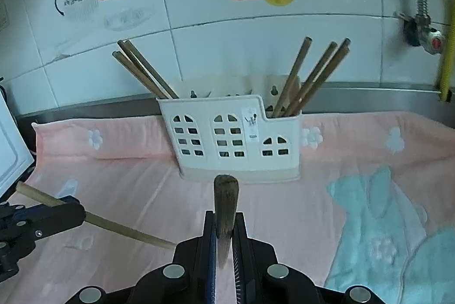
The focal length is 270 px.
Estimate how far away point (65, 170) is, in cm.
52.0
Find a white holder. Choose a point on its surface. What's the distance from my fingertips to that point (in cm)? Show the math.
Where the fingertips would meet: at (222, 226), depth ≈ 12.9 cm
White holder: at (220, 130), depth ≈ 36.1 cm
Forward = object depth - fingertip depth = 36.1 - 12.9 = 23.2 cm
Right of the fingertips ≈ -0.1 cm
Down from the fingertips ≈ -6.6 cm
Straight-line distance = √(forward² + right² + down²) = √(23.2² + (-0.1)² + (-6.6)²) = 24.1 cm
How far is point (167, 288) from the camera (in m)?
0.069
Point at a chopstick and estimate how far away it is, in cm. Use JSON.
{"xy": [28, 191], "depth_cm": 16.2}
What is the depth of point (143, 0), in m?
0.372
